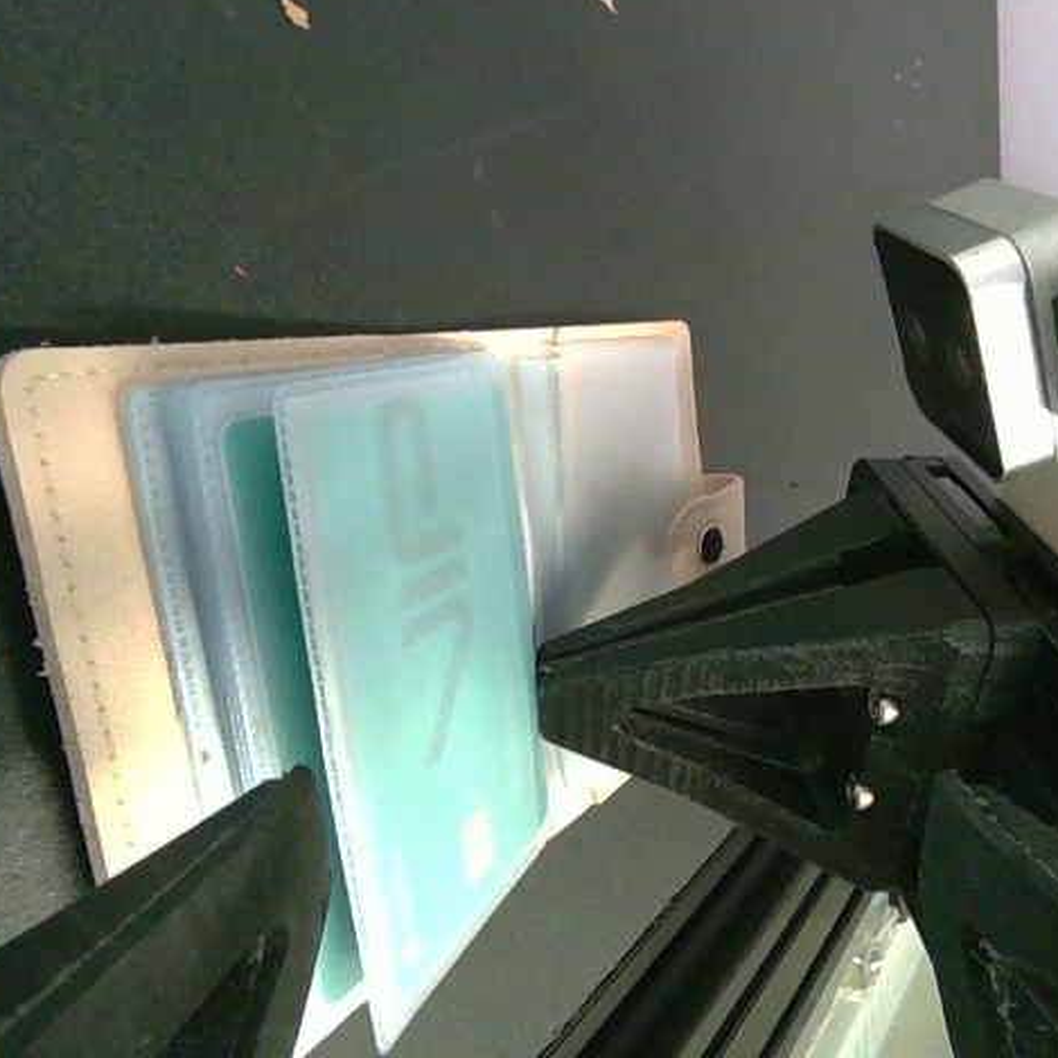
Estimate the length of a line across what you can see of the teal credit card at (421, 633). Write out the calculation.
Real size ~ 9.8 cm
Edges: (385, 368), (464, 943)
Size in the image = sqrt((464 - 385)**2 + (943 - 368)**2) = 580 px
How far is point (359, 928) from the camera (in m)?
0.127
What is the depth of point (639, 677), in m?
0.160
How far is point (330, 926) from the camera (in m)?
0.128
